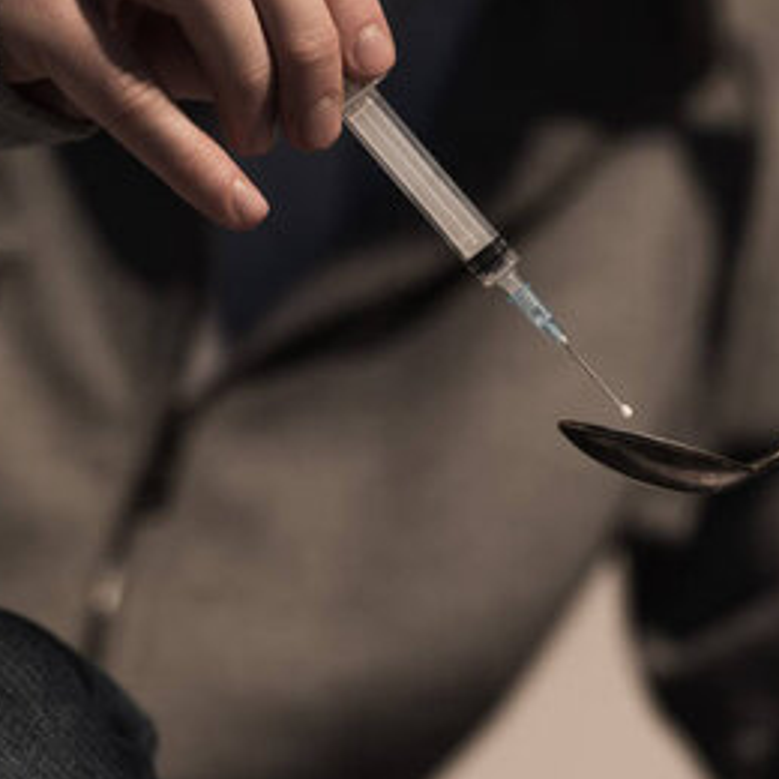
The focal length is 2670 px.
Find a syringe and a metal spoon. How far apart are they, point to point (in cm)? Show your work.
Syringe: at (453, 217), depth ~ 70.8 cm
Metal spoon: at (726, 468), depth ~ 70.9 cm
Offset across the image ~ 9.8 cm
Depth offset = 70.9 - 70.8 = 0.1 cm
Total distance = sqrt(offset across the image**2 + depth offset**2) = sqrt(9.8**2 + 0.1**2) = 9.8 cm
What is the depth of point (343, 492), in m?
0.94
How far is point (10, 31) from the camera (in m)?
0.62
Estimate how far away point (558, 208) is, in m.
0.96
